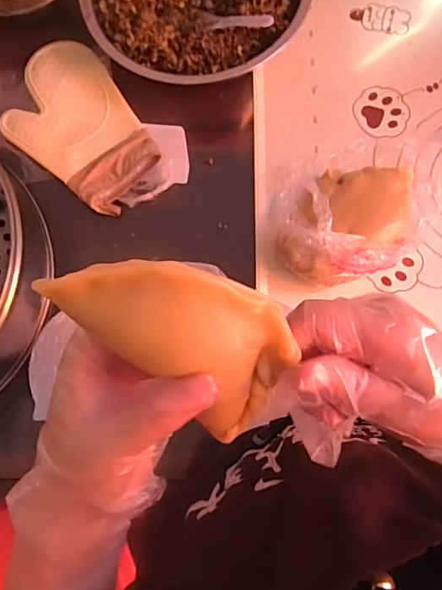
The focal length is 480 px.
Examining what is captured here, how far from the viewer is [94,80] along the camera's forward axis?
2.533 feet

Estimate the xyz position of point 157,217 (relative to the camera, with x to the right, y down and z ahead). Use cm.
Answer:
(-9.5, -11.6, 74.0)

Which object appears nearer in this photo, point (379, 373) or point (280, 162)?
point (379, 373)

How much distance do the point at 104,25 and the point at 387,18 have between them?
1.473 ft

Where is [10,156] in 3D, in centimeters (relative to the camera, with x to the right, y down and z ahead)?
(-31.6, -20.7, 74.8)

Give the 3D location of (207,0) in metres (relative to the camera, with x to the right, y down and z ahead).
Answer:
(-0.019, -0.443, 0.750)

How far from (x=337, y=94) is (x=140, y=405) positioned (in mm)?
696

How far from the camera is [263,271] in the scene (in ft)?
2.340

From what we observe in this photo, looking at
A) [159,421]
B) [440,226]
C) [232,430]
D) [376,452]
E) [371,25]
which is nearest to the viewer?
[159,421]

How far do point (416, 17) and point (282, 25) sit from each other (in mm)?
243

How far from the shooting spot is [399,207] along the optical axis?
66.1cm

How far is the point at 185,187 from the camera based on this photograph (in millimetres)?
744

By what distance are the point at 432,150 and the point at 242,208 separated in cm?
30.1

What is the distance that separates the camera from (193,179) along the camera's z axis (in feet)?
2.445

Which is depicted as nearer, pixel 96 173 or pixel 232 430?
pixel 232 430

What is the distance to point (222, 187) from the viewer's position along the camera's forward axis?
0.741 metres

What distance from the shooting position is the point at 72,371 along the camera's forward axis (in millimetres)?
230

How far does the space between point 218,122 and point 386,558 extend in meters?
0.692

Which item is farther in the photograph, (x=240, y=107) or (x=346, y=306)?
(x=240, y=107)

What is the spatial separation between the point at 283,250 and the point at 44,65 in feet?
1.570

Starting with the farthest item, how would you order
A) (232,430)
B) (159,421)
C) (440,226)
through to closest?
(440,226) → (232,430) → (159,421)

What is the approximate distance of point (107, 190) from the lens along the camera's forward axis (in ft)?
2.412

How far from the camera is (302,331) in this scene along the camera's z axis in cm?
22.2
